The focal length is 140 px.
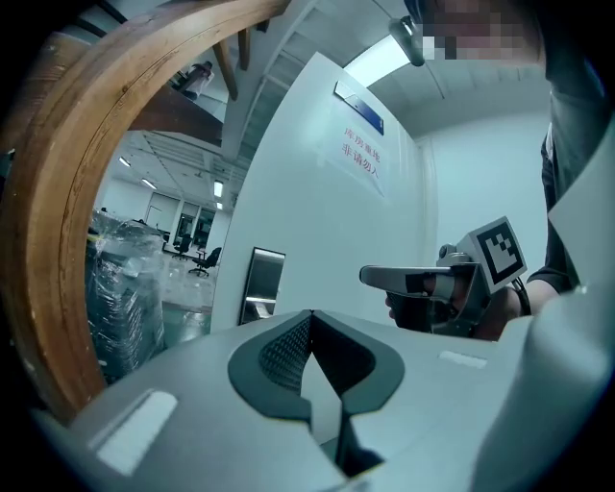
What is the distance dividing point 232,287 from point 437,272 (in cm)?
32.1

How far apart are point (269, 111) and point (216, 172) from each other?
1877mm

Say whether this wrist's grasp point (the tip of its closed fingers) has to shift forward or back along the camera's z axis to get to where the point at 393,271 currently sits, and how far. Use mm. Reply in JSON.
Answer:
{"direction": "forward", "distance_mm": 38}

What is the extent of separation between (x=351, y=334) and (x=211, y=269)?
4255 mm

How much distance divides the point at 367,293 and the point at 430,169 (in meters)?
0.87

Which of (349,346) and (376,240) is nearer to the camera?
(349,346)

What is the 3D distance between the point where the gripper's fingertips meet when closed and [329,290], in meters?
0.28

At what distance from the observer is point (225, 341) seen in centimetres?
6.1

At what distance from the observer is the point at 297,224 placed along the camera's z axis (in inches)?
12.79

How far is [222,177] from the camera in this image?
8.652 ft

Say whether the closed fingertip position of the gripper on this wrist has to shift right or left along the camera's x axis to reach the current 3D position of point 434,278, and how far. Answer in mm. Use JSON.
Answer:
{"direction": "right", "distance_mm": 121}

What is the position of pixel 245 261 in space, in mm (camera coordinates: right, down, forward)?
(-127, 38, 271)

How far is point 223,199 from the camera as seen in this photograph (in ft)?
11.49

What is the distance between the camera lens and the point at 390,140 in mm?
538

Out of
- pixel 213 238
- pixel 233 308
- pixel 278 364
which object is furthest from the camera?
pixel 213 238

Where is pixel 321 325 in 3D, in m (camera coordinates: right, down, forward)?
(0.008, 0.059, 0.095)

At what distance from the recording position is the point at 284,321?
92mm

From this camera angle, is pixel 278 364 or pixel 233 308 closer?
pixel 278 364

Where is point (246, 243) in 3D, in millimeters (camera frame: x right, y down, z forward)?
(-125, 2, 272)

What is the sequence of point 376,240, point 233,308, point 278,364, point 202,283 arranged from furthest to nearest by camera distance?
point 202,283, point 376,240, point 233,308, point 278,364

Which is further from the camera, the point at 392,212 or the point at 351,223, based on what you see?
the point at 392,212

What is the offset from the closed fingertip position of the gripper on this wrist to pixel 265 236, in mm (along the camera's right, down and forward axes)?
(-99, -65, 181)

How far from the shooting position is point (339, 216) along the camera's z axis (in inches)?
15.16

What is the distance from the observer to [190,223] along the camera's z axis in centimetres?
358.2

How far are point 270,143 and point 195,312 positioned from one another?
2.22 meters

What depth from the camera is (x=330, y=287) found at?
14.75 inches

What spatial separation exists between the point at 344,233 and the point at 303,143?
26.3 cm
